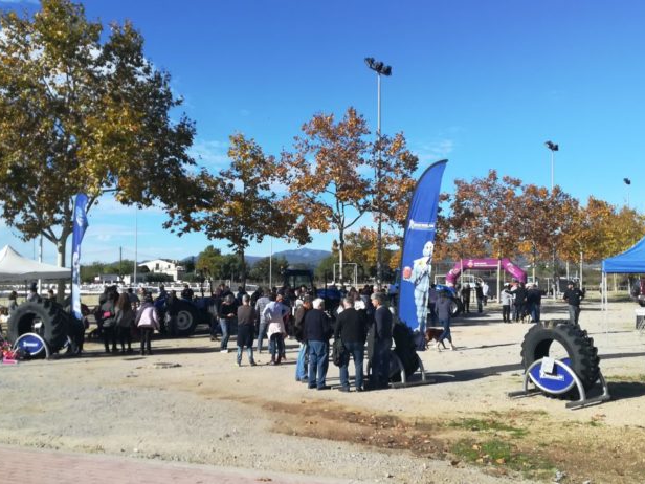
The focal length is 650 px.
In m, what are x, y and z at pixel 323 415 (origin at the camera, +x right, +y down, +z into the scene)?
(0.01, 2.34, 8.84)

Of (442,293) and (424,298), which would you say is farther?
(442,293)

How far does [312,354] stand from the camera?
10828 millimetres

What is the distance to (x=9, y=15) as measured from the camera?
62.1 feet

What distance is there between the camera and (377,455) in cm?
677

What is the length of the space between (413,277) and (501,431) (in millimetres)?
4242

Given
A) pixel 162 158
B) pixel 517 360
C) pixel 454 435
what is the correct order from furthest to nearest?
pixel 162 158 → pixel 517 360 → pixel 454 435

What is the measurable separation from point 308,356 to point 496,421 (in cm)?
367

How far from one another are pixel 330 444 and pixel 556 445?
2.46 meters

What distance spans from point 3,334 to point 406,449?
12.6m

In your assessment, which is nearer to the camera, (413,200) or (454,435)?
(454,435)

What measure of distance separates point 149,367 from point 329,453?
7407 mm

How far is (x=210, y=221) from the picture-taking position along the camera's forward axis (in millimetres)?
27051

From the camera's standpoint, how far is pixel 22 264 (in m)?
16.3

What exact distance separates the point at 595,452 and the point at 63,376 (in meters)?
9.28

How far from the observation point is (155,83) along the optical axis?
21051mm

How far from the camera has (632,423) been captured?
8075mm

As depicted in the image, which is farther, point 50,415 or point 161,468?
point 50,415

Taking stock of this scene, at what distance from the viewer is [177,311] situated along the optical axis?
66.6ft

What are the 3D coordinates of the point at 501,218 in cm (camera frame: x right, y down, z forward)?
(1131, -149, 4146)

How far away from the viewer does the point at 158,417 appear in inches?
340

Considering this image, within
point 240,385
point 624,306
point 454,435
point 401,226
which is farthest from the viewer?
point 624,306

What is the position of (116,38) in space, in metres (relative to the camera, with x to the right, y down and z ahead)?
(-6.29, -6.22, 20.01)
